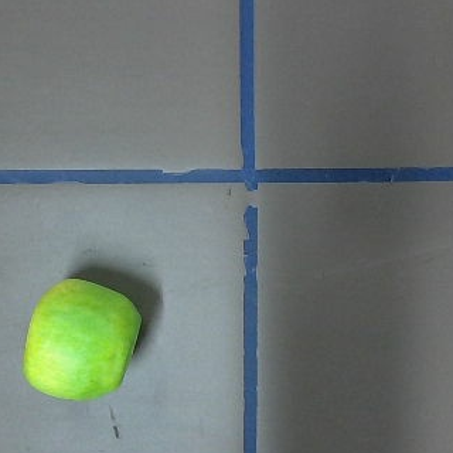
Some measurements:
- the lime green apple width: 0.069 m
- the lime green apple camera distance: 0.414 m
